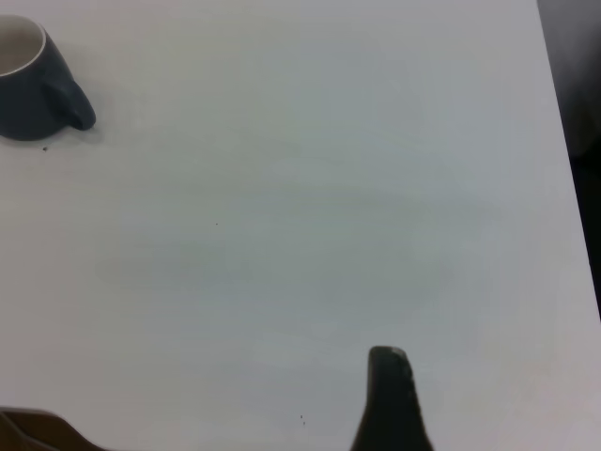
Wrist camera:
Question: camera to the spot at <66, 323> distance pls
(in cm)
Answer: About 47.1 cm

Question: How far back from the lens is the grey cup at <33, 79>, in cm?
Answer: About 49.6 cm

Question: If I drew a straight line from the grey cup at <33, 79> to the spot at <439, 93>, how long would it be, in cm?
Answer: About 39.0 cm

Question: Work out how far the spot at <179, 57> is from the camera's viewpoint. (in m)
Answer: About 0.609 m

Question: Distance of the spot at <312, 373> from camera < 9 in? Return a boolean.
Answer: False

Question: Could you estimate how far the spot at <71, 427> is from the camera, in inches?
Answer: About 17.1 in

